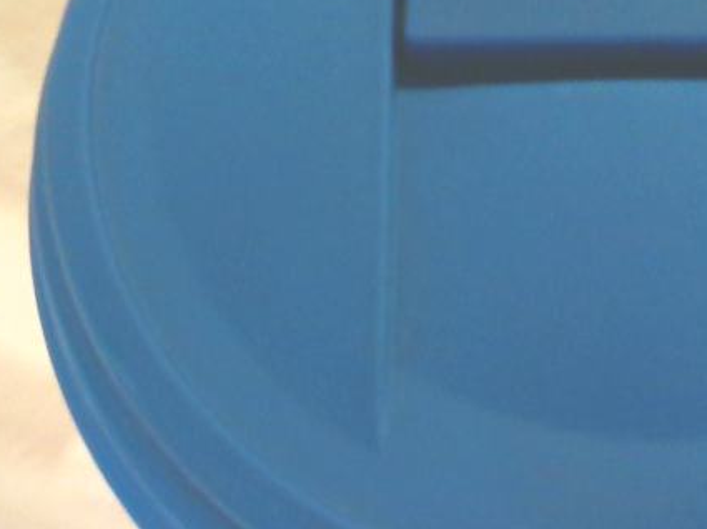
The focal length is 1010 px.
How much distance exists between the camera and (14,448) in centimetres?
42.8

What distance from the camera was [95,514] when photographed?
427 mm

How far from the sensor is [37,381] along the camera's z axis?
16.85 inches

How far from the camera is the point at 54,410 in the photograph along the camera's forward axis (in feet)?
1.40
